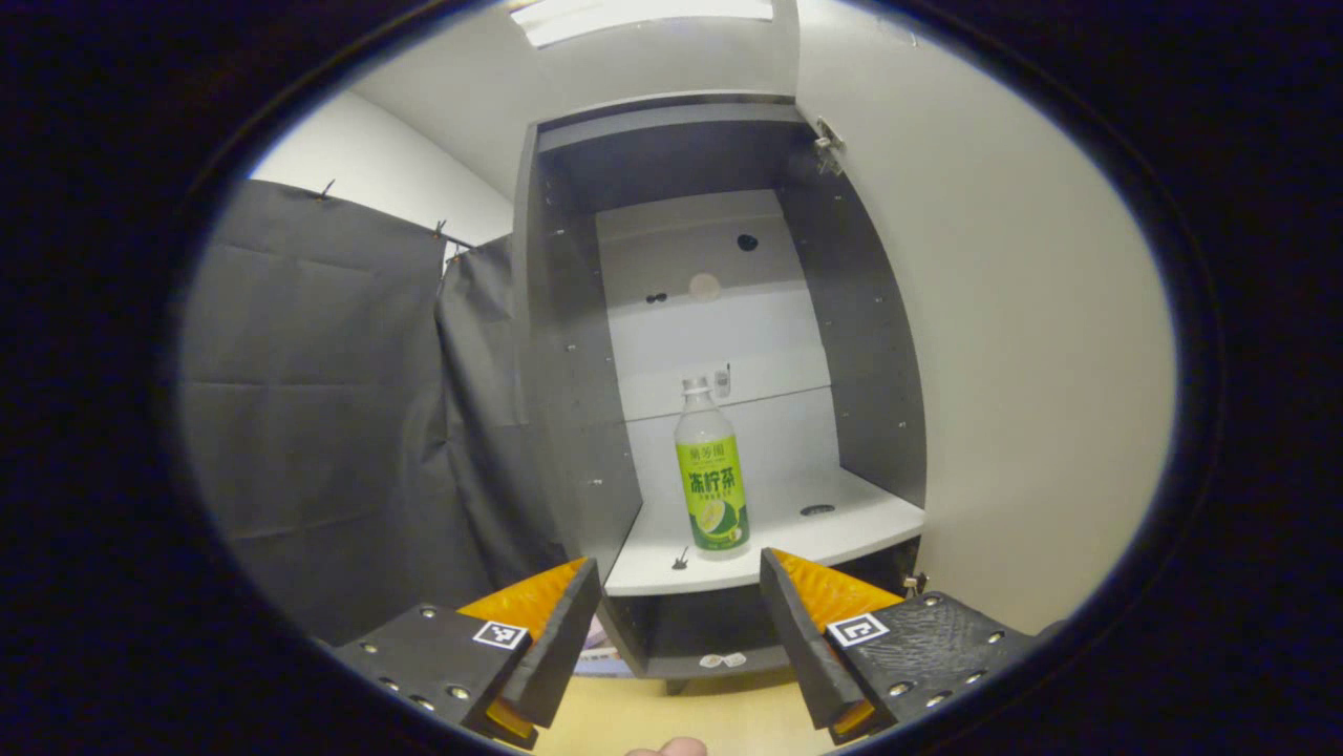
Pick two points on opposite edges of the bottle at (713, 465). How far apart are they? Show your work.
Real size ≈ 6.0 cm
Edges: (681, 471), (739, 461)
Size in pixels = √((739 - 681)² + (471 - 461)²) = 59 px
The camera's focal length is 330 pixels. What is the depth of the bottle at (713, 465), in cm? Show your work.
Depth = focal length · real size / size in pixels = 330 · 6.0 / 59 = 33.6 cm
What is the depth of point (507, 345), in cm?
98.5
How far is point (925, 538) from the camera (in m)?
0.26
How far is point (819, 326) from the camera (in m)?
0.56
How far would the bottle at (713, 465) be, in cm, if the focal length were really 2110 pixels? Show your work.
Depth = focal length · real size / size in pixels = 2110 · 6.0 / 59 = 214.6 cm
